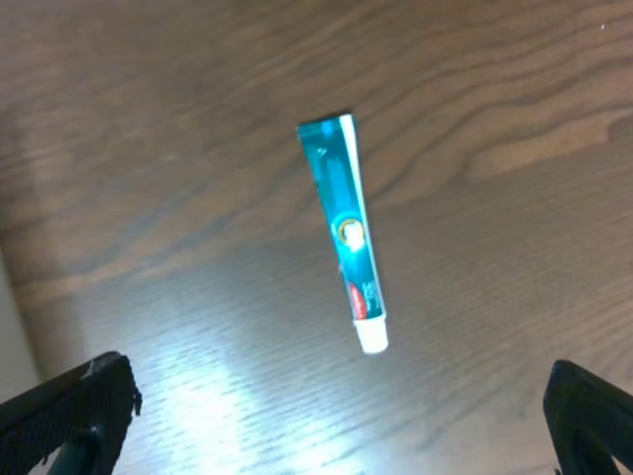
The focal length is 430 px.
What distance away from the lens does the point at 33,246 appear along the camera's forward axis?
0.849ft

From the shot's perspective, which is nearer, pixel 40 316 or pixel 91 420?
pixel 91 420

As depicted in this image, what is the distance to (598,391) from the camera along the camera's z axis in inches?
2.95

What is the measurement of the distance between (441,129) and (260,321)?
0.549ft

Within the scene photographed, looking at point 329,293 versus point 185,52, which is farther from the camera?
point 329,293

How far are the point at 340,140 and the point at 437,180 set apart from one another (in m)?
0.069

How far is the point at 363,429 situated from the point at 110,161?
0.240m

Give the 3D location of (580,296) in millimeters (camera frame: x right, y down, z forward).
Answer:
(187, 42, 293)

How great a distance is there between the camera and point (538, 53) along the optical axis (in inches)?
10.31

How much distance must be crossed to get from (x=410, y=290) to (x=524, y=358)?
10.1 cm

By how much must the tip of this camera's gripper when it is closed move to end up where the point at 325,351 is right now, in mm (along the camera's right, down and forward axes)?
(2, 42, 191)

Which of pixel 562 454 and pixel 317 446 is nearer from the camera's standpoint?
pixel 562 454

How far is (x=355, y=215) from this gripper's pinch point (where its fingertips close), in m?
0.166

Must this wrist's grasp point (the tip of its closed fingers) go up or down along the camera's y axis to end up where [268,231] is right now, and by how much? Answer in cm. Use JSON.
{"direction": "up", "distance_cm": 3.8}

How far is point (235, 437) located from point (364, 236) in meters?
0.163

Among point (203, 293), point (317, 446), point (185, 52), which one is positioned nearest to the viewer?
point (185, 52)

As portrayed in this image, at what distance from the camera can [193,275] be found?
0.885ft

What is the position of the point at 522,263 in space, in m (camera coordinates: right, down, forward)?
(0.141, 0.018, 0.286)

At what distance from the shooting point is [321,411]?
0.960 ft

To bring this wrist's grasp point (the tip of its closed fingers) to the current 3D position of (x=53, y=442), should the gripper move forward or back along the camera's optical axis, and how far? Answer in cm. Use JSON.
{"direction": "back", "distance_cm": 2.2}

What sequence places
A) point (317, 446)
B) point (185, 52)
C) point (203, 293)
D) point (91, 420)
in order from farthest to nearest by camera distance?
point (317, 446)
point (203, 293)
point (185, 52)
point (91, 420)

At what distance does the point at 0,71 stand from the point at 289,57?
0.160 meters

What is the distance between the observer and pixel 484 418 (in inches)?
11.99

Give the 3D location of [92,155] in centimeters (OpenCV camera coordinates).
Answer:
(-13.0, -4.8, 25.3)

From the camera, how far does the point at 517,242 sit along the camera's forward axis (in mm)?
283

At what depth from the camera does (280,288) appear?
0.276 metres

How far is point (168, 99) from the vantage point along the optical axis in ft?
0.822
